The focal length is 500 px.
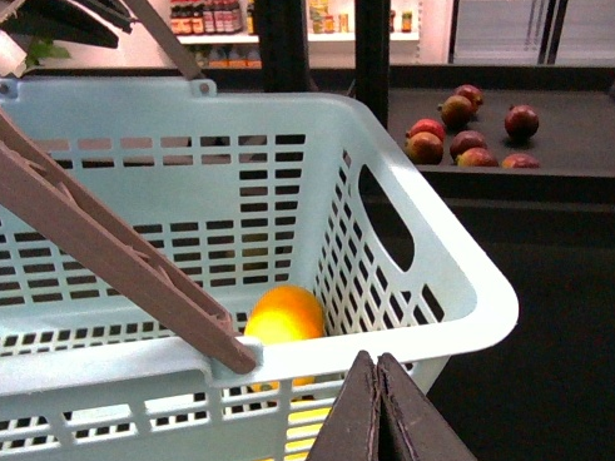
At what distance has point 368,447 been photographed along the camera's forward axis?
7.1cm

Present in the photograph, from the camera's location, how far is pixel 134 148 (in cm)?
40.4

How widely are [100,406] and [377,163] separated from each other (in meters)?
0.223

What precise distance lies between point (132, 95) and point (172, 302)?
0.895 ft

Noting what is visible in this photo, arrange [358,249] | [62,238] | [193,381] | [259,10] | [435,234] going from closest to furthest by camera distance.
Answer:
1. [62,238]
2. [193,381]
3. [435,234]
4. [358,249]
5. [259,10]

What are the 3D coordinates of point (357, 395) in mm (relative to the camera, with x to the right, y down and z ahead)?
(8, 27, 81)

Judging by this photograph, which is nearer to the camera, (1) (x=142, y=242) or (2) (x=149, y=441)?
(1) (x=142, y=242)

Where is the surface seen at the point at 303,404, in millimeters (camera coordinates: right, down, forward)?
(-2, 77, 219)

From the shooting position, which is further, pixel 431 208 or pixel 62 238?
pixel 431 208

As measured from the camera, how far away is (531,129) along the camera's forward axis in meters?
1.161

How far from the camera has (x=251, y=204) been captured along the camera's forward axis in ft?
1.486

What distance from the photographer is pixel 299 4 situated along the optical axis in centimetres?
78.3

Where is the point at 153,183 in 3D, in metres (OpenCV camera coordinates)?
(-0.124, -0.037, 0.411)

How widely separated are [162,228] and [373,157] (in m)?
0.198

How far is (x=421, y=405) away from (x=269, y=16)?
78.7 centimetres

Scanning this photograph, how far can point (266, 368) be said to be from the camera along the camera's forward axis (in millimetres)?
174

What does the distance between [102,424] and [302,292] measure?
238mm

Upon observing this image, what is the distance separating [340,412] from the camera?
0.253ft

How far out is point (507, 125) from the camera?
3.829ft

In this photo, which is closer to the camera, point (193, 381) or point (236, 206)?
point (193, 381)

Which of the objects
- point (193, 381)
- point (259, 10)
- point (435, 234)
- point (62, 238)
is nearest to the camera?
point (62, 238)

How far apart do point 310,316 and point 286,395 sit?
0.195m

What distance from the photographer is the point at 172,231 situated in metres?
0.442
